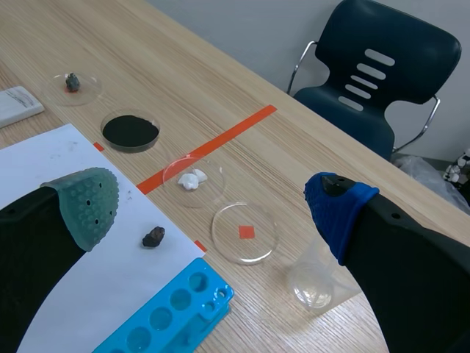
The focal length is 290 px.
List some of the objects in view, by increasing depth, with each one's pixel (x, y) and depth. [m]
- blue test tube rack: [177, 319], 0.243 m
- clear plastic beaker: [316, 279], 0.295 m
- clear petri dish: [313, 287], 0.306 m
- white paper sheet: [111, 282], 0.317 m
- clear petri dish: [243, 232], 0.391 m
- white cotton ball: [189, 182], 0.408 m
- clear petri dish: [209, 192], 0.421 m
- white cotton ball: [202, 176], 0.424 m
- black powder: [128, 130], 0.456 m
- clear petri dish: [129, 130], 0.456 m
- clear petri dish: [55, 91], 0.481 m
- dark brown rock: [73, 84], 0.483 m
- dark blue chair: [376, 55], 1.023 m
- clear plastic bag: [417, 168], 1.518 m

